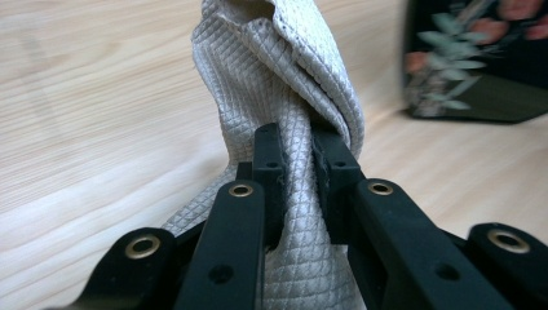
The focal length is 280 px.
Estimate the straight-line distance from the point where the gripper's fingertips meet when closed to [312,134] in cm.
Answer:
1.0

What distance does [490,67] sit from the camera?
181 mm

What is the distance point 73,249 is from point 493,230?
16.0cm

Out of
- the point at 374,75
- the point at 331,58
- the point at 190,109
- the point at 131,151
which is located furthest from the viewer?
the point at 374,75

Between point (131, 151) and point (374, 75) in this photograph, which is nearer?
point (131, 151)

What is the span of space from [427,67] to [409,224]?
0.152 meters

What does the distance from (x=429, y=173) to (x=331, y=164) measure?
14.1cm

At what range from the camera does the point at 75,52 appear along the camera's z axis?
18.7 cm

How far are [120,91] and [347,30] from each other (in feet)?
0.649

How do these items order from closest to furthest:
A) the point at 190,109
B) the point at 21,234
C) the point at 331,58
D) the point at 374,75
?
the point at 331,58
the point at 21,234
the point at 190,109
the point at 374,75

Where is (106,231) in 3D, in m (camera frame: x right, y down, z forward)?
(-0.082, 0.037, 0.136)

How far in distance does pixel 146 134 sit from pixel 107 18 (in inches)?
4.37

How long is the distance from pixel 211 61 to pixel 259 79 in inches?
0.77

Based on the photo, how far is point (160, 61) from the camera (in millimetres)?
197

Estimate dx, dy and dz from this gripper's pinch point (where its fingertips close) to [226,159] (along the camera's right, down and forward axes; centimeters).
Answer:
(-3.3, 0.7, 6.0)

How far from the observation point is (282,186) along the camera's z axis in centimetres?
8.2

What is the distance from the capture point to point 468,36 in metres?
0.164

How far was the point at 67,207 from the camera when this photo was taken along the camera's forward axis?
0.138 m

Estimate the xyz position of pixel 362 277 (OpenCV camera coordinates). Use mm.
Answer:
(23, 32, 73)

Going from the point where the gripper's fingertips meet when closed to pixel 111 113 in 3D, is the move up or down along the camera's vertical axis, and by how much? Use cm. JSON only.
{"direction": "up", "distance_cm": 2.1}

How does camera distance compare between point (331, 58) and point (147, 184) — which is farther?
point (147, 184)

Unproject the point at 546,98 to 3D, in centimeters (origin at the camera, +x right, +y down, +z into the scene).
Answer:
(20.2, -4.2, 20.7)

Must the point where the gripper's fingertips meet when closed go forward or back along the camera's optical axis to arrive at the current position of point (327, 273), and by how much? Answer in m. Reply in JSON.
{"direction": "back", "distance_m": 0.028}

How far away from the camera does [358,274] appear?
7.5 cm

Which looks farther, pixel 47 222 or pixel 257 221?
pixel 47 222

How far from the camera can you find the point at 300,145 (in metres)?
0.101

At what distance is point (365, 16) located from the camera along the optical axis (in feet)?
0.906
